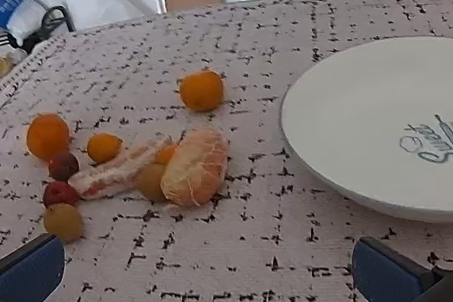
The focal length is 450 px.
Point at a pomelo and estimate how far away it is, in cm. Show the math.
Position in the image: (195, 167)
Opposite edges: (172, 155), (224, 181)
Size in the image = sqrt((224 - 172)^2 + (181 - 155)^2) = 58 px
Physical size: about 3.9 cm
Distance = focal length * physical size / size in the image = 450 * 3.9 / 58 = 30.3 cm
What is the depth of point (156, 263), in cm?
25.8
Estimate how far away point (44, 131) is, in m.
0.37
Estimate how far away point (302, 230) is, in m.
0.25
